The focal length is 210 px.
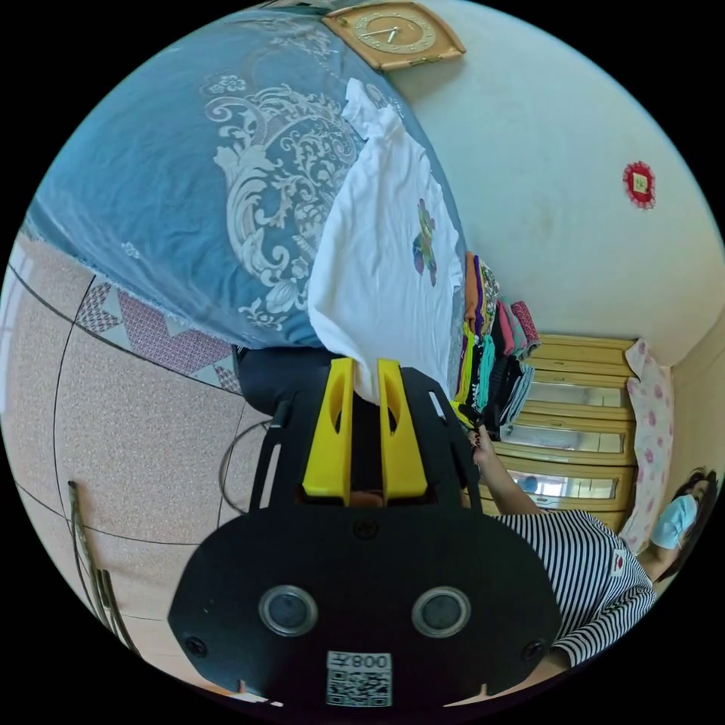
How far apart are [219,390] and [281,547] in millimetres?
620

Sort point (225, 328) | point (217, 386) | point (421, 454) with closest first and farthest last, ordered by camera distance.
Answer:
1. point (421, 454)
2. point (225, 328)
3. point (217, 386)

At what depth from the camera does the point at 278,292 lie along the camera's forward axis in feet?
0.55

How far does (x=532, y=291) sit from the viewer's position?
1042 mm

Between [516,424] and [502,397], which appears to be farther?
[516,424]

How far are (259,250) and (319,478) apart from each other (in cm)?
16.5

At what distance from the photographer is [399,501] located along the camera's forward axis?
0.201 feet

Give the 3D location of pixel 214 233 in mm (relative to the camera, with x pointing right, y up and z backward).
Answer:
(-108, 97, -110)

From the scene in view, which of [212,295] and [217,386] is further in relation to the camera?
[217,386]

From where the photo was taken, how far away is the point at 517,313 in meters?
1.09

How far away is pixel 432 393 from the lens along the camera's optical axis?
0.10 metres

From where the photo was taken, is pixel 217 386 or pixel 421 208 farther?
pixel 217 386

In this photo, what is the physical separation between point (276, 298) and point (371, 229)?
0.18 m

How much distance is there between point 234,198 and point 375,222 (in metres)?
0.21

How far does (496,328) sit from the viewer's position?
1099mm

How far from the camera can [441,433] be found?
0.08 metres

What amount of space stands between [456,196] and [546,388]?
1.41 metres

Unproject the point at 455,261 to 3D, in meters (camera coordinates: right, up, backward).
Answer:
(0.330, 0.390, -0.674)

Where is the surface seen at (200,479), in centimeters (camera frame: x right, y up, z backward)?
(-49.1, -33.0, -46.7)

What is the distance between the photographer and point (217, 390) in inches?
20.34

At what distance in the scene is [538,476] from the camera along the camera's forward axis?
107.9 cm

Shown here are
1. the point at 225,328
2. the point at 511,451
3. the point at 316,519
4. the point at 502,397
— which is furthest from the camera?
the point at 511,451

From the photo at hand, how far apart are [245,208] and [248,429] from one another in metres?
0.64
